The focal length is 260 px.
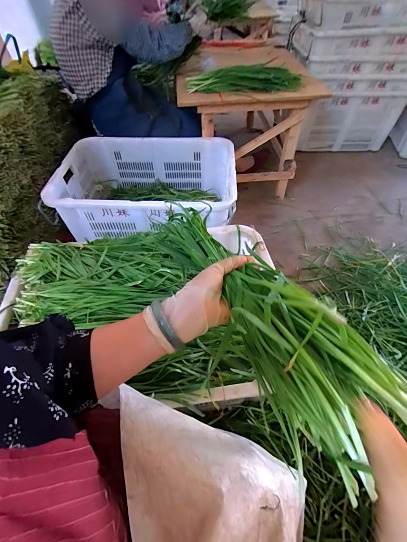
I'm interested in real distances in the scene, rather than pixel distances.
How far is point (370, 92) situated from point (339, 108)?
17.8 centimetres

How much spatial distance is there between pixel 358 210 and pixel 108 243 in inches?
53.32

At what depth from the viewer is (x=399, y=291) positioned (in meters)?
1.07

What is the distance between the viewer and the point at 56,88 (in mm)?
1163

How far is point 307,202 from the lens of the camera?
1491 millimetres

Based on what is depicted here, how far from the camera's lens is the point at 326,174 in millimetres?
1673

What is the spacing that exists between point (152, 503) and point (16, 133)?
1.11 m

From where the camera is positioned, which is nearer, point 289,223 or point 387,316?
point 387,316

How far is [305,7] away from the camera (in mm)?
1551

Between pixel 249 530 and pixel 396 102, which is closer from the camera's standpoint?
pixel 249 530

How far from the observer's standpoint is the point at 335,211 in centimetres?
145.1

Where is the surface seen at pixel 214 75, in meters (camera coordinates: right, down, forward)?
(0.046, -0.806, 1.086)

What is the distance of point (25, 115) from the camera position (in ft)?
3.01

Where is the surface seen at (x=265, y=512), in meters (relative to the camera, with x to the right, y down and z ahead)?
(0.079, 0.309, 0.336)

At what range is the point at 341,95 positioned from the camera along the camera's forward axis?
1588 mm

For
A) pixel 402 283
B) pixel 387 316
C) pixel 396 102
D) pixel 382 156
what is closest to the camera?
pixel 387 316

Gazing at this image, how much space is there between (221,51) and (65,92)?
34.98 inches

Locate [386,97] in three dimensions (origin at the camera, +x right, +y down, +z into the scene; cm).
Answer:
(110.9, -104.9, 159.9)

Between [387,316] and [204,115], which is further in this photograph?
[204,115]

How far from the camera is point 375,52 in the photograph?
4.734 feet

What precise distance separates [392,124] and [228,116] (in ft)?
3.71

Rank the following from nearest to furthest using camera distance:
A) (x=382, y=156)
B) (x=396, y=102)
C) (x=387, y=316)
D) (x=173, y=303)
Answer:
(x=173, y=303), (x=387, y=316), (x=396, y=102), (x=382, y=156)

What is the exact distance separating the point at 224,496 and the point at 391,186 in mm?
1849
